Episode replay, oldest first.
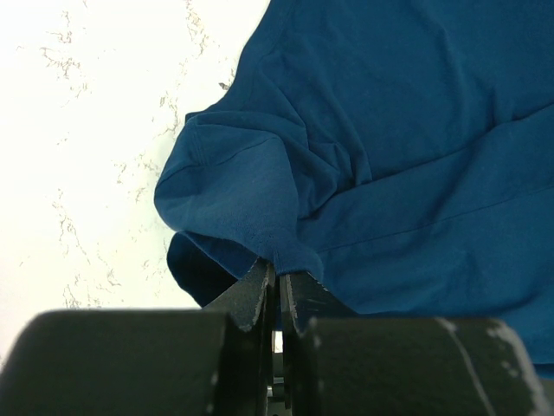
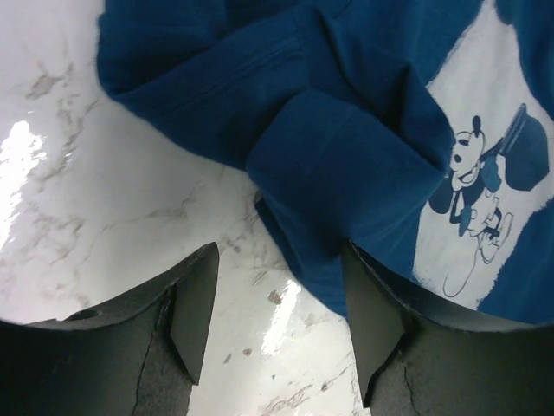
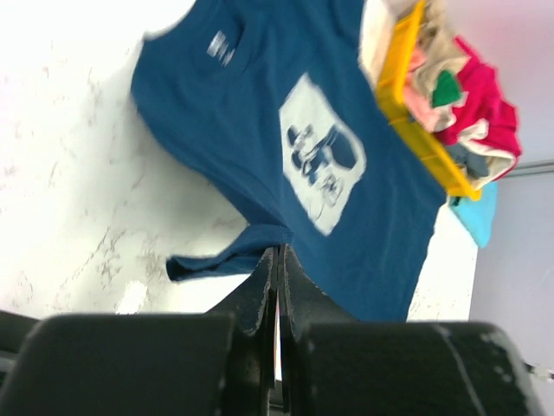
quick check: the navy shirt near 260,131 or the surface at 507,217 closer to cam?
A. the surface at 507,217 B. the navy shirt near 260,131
B
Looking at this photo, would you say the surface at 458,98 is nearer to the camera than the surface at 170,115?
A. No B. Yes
A
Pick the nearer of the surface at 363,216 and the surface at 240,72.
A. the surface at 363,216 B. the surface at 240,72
B
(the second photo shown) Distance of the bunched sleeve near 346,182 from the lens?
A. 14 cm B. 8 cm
A
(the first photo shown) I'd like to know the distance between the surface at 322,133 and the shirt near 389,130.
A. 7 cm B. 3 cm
A
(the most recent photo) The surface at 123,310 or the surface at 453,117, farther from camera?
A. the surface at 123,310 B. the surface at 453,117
B
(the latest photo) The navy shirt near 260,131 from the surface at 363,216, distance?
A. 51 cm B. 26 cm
B
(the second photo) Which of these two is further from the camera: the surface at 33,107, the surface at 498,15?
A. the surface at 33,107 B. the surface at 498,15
B
